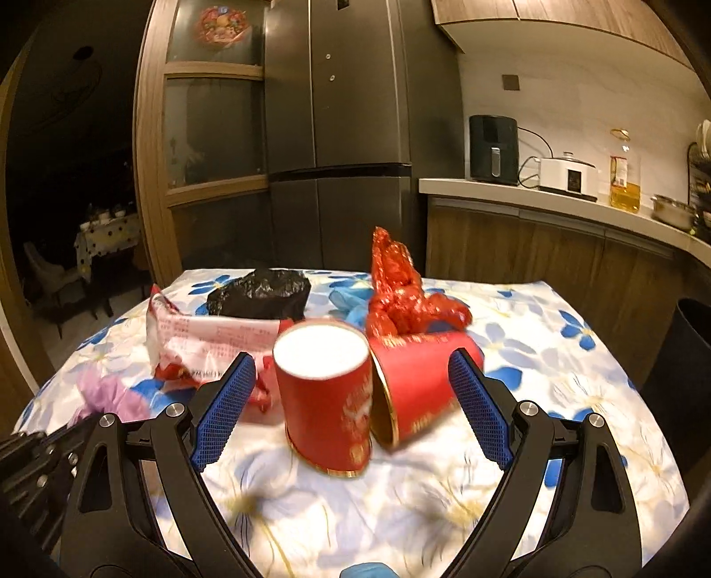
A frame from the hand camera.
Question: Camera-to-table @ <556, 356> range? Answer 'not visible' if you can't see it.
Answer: Approx. 0.237 metres

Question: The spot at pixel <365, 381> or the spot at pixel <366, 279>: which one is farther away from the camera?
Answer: The spot at pixel <366, 279>

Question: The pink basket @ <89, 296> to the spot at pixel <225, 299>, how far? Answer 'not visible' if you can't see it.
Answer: not visible

